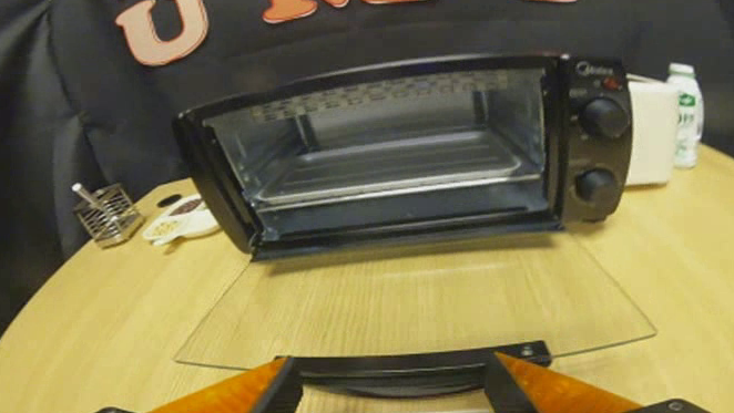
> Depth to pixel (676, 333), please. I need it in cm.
15.9 centimeters
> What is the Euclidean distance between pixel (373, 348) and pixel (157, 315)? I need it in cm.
25.1 centimeters
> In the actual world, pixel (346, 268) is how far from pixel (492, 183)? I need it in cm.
16.3 centimeters
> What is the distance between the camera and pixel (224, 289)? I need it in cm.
34.6 centimeters
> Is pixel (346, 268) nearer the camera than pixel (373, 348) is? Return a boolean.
false
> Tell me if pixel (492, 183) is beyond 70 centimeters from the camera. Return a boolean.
false
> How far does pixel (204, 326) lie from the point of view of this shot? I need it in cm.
28.9 centimeters
